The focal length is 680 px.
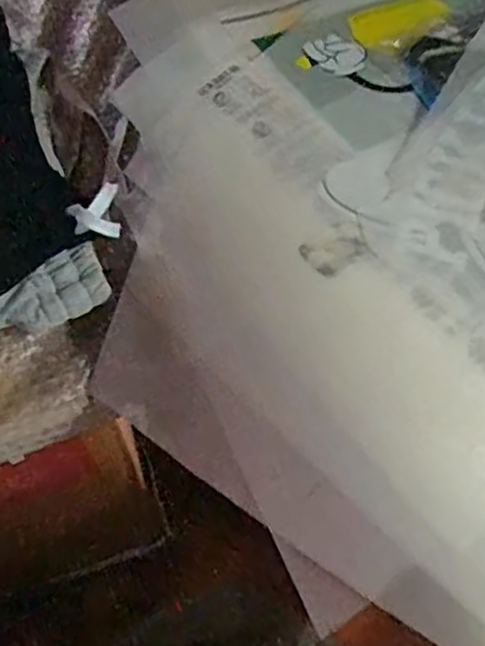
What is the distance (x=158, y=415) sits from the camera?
425mm

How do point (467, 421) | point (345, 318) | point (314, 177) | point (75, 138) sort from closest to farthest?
point (467, 421), point (345, 318), point (314, 177), point (75, 138)

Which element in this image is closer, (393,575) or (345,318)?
(393,575)

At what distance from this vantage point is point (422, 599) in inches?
12.13

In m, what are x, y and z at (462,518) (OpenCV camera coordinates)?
(0.100, 0.088, 0.318)

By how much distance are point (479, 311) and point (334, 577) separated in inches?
6.29

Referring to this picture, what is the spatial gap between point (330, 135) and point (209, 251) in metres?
0.115

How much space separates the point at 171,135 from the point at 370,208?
159 millimetres

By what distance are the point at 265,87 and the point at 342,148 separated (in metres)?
0.079

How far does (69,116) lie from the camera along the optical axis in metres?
0.574

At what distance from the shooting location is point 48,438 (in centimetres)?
47.2

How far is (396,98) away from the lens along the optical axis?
1.526 feet

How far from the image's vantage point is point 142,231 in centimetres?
45.8

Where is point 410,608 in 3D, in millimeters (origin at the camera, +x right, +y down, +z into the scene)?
(74, 124, 309)

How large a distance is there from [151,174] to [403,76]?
19.5cm

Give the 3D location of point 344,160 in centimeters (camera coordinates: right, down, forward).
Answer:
(6.7, -10.7, 43.7)

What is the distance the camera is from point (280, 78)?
48.0 centimetres

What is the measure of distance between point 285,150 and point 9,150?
10.43 inches

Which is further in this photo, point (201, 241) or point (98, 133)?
point (98, 133)

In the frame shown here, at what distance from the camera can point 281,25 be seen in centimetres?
50.7

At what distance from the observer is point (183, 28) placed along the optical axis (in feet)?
1.684

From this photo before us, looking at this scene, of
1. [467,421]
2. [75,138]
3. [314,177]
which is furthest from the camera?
[75,138]

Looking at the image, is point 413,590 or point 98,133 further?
point 98,133
